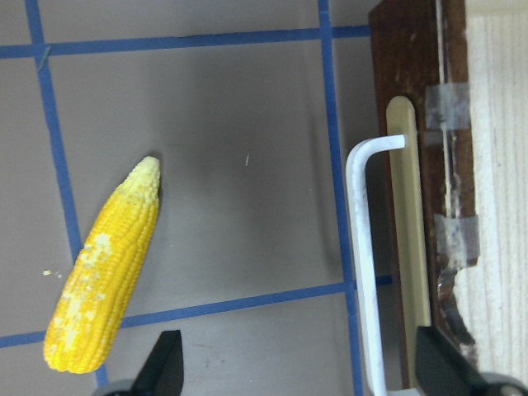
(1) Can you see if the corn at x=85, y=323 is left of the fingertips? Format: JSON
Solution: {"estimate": true}
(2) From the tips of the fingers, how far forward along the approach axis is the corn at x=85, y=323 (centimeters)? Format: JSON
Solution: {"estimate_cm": 12.5}
